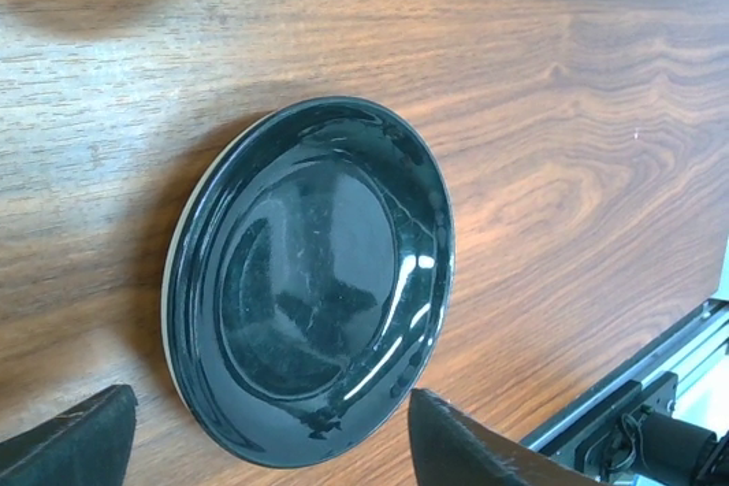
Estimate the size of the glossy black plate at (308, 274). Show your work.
Real size ~ 14.4 cm
Edge pixels: (248, 458), (367, 101)
Size in the image = sqrt((367 - 248)**2 + (458 - 101)**2) = 376 px
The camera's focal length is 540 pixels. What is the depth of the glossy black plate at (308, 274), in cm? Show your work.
Distance from the camera = focal length * real size / size in the image = 540 * 14.4 / 376 = 20.7 cm
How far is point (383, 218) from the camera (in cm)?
23.5
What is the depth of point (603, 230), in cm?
40.4
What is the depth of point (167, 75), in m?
0.179
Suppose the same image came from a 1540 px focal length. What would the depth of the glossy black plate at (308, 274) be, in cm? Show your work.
Distance from the camera = focal length * real size / size in the image = 1540 * 14.4 / 376 = 59.0 cm
